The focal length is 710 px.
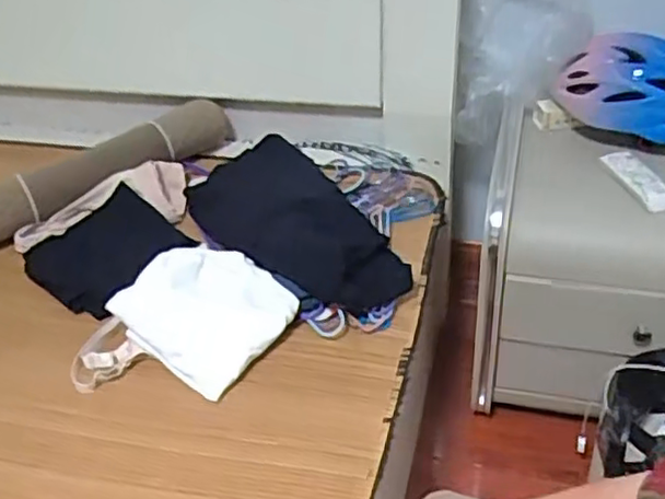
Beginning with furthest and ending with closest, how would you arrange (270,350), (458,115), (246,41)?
(246,41) → (458,115) → (270,350)

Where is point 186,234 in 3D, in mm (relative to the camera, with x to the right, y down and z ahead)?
(-232, -23, 1127)

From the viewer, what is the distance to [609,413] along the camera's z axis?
3.161ft

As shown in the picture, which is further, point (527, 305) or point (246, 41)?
point (246, 41)

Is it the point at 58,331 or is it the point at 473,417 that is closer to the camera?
the point at 58,331

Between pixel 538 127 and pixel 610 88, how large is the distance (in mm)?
172

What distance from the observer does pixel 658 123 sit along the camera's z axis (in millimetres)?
1063

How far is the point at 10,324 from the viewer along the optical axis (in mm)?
1038

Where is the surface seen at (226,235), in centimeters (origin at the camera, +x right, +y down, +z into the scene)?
(-15.4, -2.0, 103.4)

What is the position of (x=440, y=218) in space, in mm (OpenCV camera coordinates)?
(165, -48, 1085)

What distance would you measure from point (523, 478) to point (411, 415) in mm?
441

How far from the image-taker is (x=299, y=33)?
51.61 inches

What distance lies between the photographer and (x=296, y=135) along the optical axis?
1.343 metres

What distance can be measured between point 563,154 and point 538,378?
390 mm

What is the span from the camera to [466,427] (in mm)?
1254

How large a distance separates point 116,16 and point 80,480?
90.8 centimetres

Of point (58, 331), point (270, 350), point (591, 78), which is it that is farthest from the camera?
point (591, 78)

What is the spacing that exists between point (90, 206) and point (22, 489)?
0.505 metres

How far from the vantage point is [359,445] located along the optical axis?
2.572 feet

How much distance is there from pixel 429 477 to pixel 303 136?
65.1cm

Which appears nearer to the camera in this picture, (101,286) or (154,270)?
(154,270)

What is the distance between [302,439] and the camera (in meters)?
0.803

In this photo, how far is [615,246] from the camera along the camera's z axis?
1055mm
